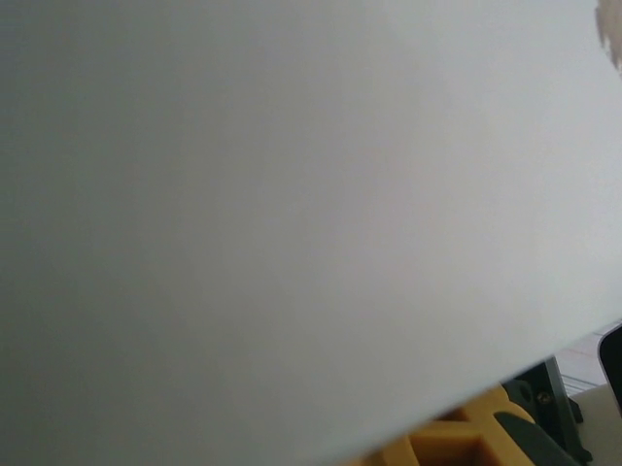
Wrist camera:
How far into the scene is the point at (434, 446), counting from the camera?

~5.5 cm

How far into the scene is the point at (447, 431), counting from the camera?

~5.7 cm

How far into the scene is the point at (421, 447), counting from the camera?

~5.6 cm

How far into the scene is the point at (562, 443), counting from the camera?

~12.4 cm

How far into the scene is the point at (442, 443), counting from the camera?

~5.5 cm

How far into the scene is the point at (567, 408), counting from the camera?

~13.3 cm

